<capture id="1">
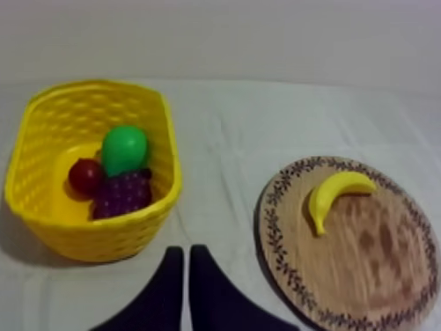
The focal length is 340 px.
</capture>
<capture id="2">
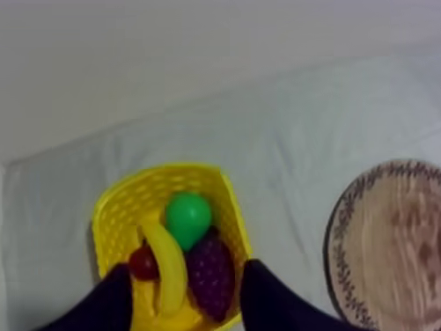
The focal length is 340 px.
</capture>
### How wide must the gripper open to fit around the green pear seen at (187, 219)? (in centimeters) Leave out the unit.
7.0

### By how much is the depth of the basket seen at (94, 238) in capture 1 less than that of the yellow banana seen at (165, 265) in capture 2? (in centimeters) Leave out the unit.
14.4

